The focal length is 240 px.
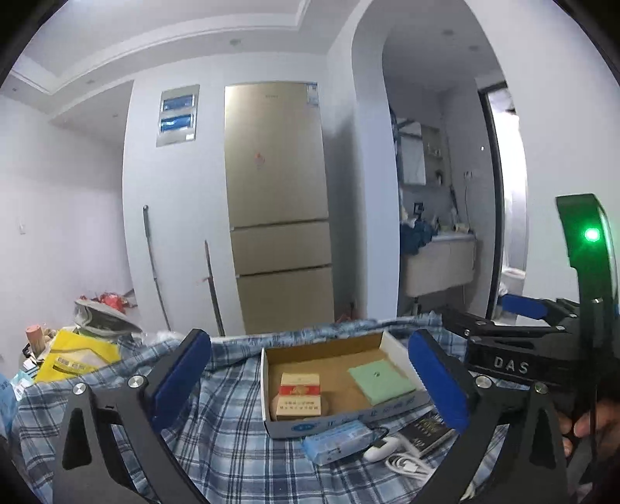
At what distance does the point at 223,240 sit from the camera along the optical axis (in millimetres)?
1633

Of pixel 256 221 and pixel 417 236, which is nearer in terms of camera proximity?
pixel 256 221

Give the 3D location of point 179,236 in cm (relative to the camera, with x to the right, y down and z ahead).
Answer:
(-94.9, -18.7, 155.2)

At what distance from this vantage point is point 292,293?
129.4 centimetres

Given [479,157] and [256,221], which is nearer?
[256,221]

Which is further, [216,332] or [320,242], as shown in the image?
[216,332]

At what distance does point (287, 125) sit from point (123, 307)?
2.842 m

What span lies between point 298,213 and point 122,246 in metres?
2.895

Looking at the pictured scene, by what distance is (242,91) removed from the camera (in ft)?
3.328

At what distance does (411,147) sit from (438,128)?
1.558 feet

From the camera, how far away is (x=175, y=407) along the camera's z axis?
66mm

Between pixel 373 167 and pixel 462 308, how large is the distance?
1708 millimetres

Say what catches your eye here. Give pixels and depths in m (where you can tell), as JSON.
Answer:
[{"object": "black packet", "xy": [426, 428], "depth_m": 0.214}, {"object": "folded green cloth", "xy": [382, 380], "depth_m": 0.319}, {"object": "blue tissue pack", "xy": [337, 442], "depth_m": 0.209}, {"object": "open cardboard box", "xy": [391, 406], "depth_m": 0.263}, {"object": "blue plaid cloth", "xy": [229, 434], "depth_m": 0.251}, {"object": "yellow bag", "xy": [76, 356]}]

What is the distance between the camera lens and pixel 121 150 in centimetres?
238.4

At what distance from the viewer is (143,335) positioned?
43.7 cm

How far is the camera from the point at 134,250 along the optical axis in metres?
1.479

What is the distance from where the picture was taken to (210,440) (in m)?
0.227

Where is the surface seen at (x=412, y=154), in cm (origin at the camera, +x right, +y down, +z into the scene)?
(91.0, -94.8, 181.3)
